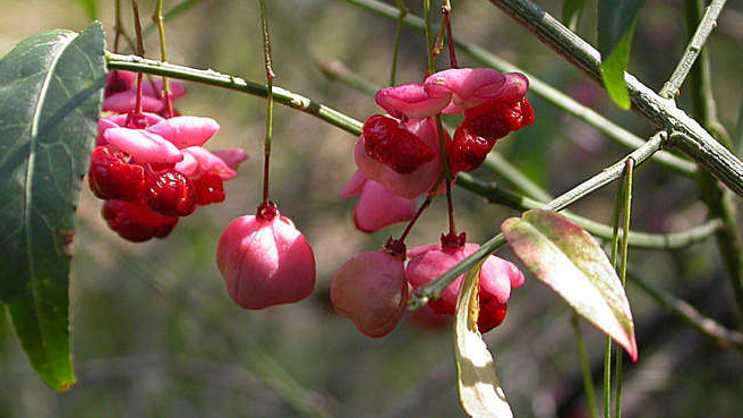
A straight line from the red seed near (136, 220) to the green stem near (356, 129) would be 3.1 centimeters long.
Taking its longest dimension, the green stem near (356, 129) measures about 7.2 centimeters.
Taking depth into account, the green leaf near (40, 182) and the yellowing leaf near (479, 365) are 4.8 centimeters apart.
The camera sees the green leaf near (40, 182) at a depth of 13.1 centimeters.
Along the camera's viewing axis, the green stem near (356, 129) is 15.7 centimeters out.
